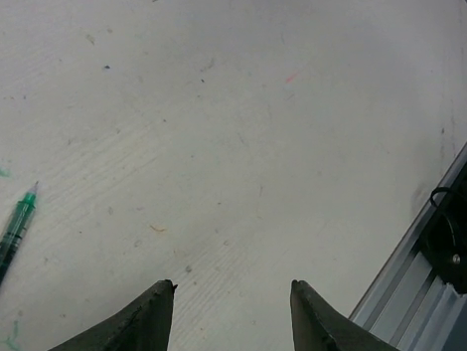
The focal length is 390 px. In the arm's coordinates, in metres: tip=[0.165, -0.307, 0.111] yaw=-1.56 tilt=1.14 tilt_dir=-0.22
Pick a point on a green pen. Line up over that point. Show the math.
Green pen: at (0, 268)
Going straight down, the gripper lands at: (168, 298)
Error right in the image ~ -0.089 m
Error up in the image ~ 0.013 m
Image right, in the arm's axes = (cos(yaw), sin(yaw)) = (cos(-1.56), sin(-1.56)) = (0.011, -1.000)
Image up, in the arm's axes = (-sin(yaw), cos(yaw)) = (1.000, 0.011)
Move = error right * image right + error up * image up = -0.089 * (0.011, -1.000) + 0.013 * (1.000, 0.011) = (0.012, 0.089) m
Goal = tip + move = (0.165, -0.307) + (0.012, 0.089) = (0.177, -0.218) m
Distance to move = sqrt(0.012**2 + 0.089**2) = 0.090 m
Lined up to begin with (within 0.02 m)? 0.090 >= 0.02, so no
